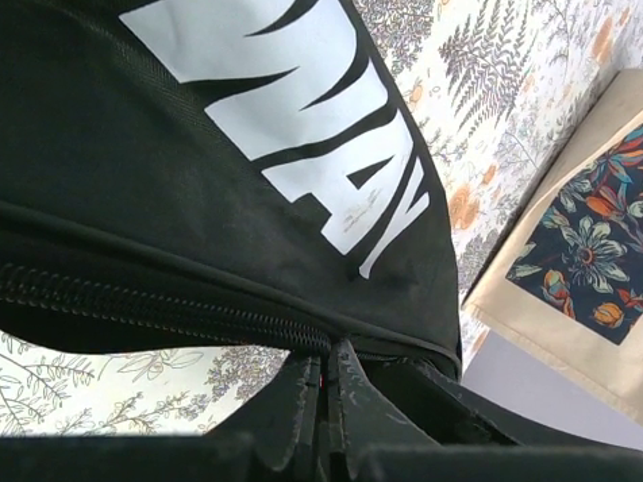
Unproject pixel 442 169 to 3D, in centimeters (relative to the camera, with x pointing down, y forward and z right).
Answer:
(-5.2, 39.1, 8.9)

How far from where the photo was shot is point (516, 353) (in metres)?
0.80

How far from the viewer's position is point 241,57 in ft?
0.42

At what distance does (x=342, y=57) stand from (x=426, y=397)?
0.12 meters

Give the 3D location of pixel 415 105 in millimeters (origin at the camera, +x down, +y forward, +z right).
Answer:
(-81, 322, 57)

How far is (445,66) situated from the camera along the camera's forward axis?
0.33m

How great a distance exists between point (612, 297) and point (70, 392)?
52.2cm

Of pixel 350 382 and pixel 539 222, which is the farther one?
pixel 539 222

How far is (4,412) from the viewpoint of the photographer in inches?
7.64

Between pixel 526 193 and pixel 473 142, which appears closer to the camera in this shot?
pixel 473 142

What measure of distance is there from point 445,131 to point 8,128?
30.6cm

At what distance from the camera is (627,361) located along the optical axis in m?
0.53

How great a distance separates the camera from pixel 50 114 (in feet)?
0.36

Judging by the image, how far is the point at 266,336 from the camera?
132 millimetres

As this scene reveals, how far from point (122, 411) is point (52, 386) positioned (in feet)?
0.15

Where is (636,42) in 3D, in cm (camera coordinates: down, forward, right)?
(-24.4, 65.5, 38.9)

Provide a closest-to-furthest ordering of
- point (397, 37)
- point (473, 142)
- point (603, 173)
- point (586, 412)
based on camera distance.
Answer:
point (397, 37), point (473, 142), point (603, 173), point (586, 412)

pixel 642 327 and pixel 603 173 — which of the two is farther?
pixel 603 173

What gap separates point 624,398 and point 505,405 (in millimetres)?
284

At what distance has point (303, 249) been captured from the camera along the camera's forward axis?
156mm

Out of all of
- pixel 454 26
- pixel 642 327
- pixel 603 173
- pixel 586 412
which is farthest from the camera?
pixel 586 412

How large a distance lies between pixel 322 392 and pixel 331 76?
0.08 metres

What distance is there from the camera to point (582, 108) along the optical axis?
1.991 ft
